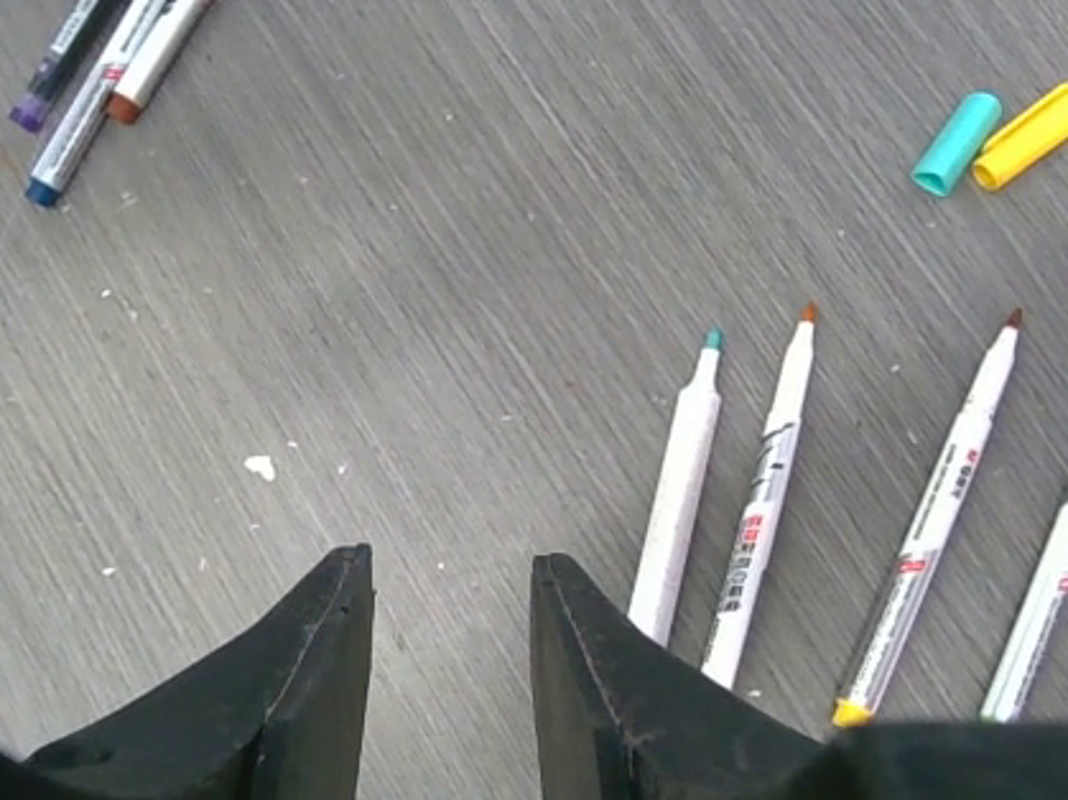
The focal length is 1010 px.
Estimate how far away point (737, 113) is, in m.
0.32
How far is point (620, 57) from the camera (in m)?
0.33
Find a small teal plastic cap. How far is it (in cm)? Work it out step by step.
Pixel: (977, 115)
Opposite edges: (925, 190), (991, 96)
Size in pixels = sqrt((991 - 925)^2 + (190 - 96)^2) = 115 px
True size: about 3.3 cm
Depth = focal length * true size / size in pixels = 1010 * 3.3 / 115 = 29.0 cm
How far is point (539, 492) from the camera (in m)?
0.32
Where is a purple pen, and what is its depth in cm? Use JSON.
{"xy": [77, 31], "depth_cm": 34.7}
